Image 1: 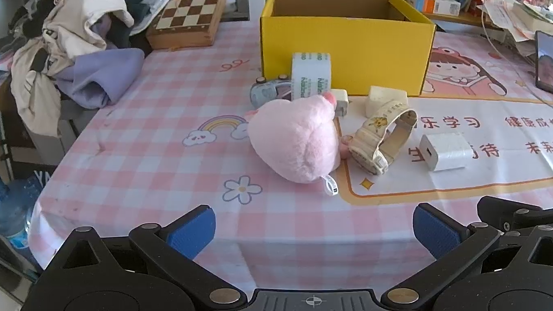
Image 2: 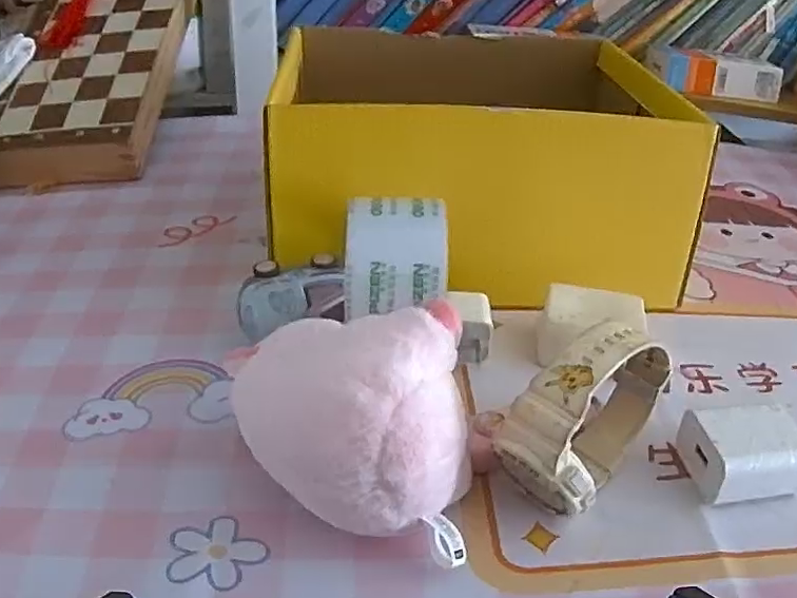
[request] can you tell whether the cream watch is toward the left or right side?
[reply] right
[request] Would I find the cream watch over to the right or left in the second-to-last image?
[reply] right
